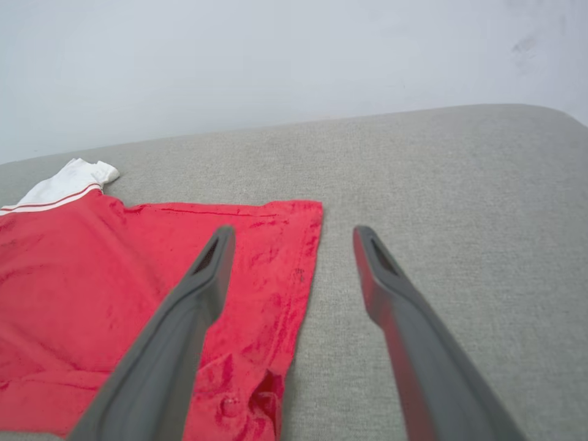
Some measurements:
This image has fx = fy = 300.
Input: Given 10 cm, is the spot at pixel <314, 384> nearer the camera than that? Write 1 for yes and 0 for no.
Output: 0
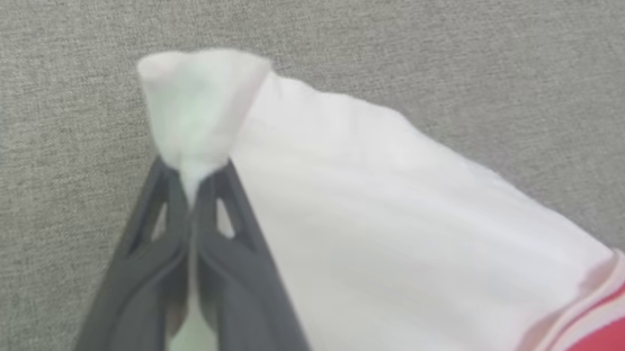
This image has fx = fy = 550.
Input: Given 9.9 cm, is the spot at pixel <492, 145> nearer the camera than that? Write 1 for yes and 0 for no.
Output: 0
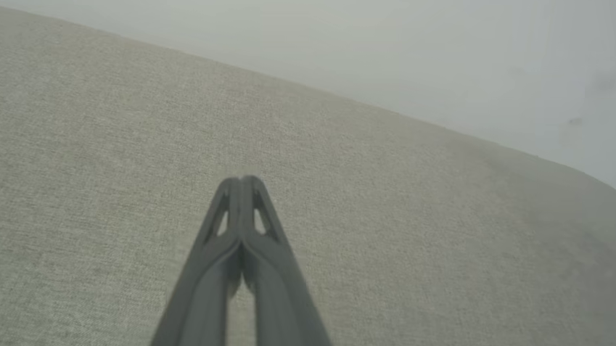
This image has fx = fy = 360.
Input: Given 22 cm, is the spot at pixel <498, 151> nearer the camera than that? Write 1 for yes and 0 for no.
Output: 0
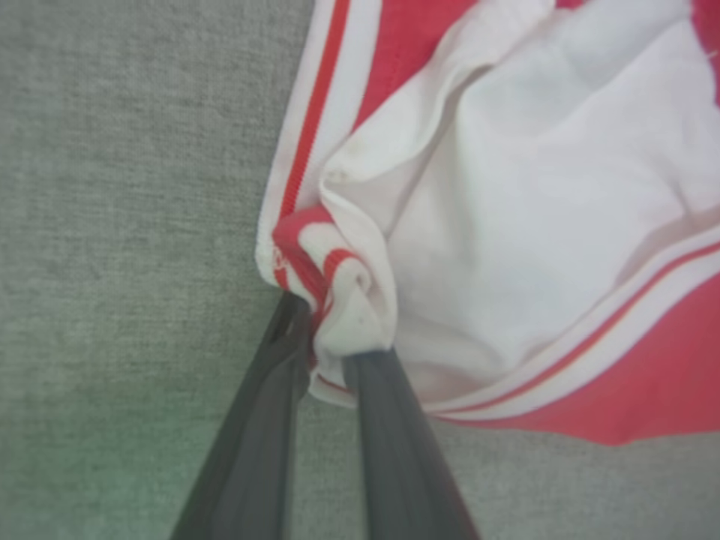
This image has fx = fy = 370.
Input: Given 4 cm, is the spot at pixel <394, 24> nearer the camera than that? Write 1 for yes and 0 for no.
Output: 0
